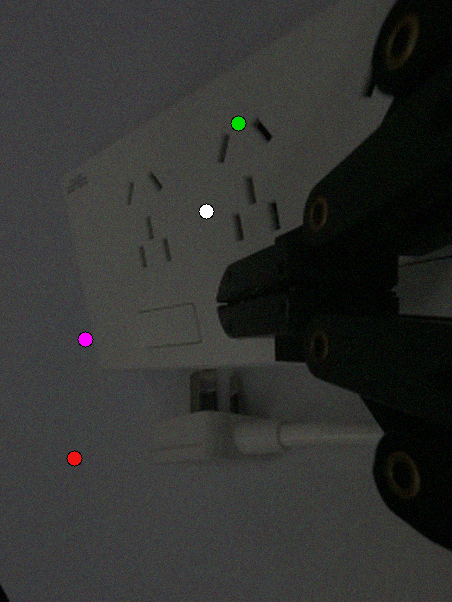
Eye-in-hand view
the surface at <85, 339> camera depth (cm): 22.5
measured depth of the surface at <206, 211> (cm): 13.1
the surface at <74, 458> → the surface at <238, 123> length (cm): 22.2
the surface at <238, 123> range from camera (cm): 12.0
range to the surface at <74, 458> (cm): 25.0
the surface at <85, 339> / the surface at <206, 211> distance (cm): 12.8
